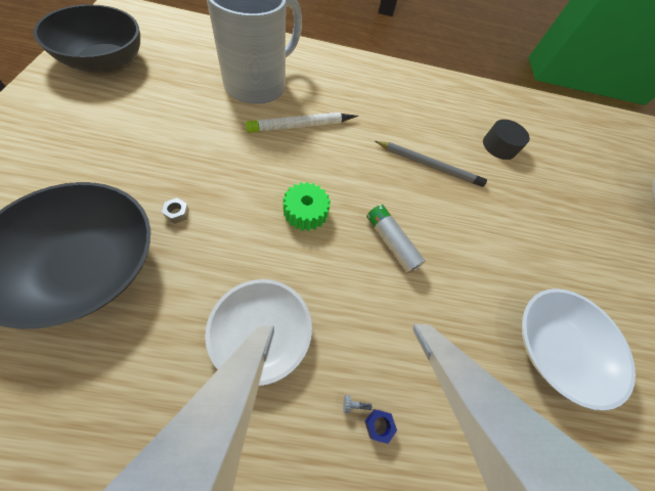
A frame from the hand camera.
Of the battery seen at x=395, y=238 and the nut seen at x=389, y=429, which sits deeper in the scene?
battery
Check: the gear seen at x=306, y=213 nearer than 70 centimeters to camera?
yes
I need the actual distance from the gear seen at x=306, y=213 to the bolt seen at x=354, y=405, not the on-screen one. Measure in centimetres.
16.4
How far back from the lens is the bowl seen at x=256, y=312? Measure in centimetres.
24.2
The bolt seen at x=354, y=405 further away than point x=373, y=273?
no
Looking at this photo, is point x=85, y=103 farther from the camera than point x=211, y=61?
no
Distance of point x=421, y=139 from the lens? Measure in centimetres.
37.1
